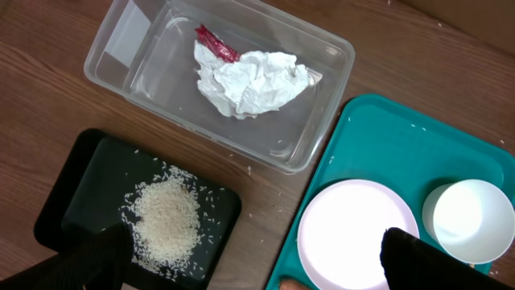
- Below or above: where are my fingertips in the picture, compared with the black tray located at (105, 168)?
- below
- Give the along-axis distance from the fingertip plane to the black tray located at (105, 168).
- ~11.5in
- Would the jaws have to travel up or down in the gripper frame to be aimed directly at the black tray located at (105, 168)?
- down
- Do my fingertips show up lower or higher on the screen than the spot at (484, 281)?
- higher
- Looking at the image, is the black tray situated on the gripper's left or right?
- left
